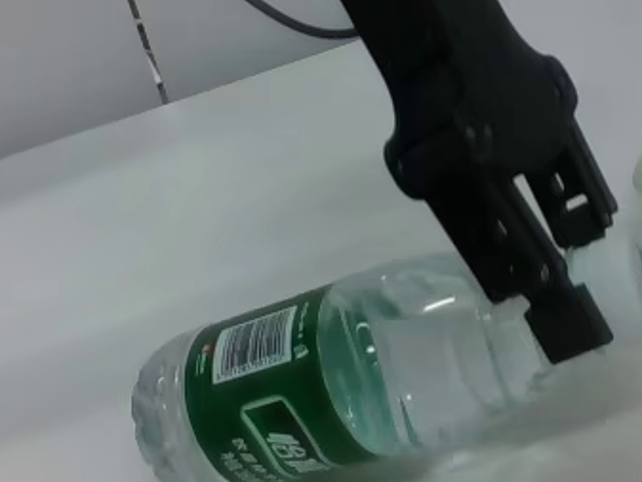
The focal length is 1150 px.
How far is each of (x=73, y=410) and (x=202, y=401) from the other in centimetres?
12.6

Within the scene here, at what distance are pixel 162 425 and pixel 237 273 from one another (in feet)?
0.57

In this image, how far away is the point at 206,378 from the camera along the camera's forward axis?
0.38 m

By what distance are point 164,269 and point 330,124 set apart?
17.0 centimetres

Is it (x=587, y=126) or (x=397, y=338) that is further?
(x=587, y=126)

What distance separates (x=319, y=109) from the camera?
73.2cm

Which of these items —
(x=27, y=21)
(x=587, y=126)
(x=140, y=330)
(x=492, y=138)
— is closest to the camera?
(x=492, y=138)

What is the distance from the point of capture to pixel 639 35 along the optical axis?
0.71 meters

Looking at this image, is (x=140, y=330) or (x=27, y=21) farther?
(x=27, y=21)

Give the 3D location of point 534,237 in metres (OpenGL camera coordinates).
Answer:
(0.056, 0.001, -0.299)

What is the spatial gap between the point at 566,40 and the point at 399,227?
24.4 cm

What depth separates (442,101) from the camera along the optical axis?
0.30m

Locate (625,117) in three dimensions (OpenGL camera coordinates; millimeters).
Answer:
(163, 66, -612)

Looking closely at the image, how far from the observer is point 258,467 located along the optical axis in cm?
38.2

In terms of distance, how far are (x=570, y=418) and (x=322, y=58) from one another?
0.47 meters

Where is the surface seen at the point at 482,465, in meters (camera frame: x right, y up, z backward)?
(0.055, -0.077, -0.391)

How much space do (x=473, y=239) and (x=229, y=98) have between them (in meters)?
0.51

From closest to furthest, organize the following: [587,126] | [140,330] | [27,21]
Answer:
[140,330] → [587,126] → [27,21]

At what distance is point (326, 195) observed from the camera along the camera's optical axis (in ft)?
2.02

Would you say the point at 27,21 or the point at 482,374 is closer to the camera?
the point at 482,374

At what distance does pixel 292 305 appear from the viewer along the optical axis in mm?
376

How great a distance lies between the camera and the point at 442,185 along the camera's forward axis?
0.30m

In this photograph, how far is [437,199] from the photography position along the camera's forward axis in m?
0.30
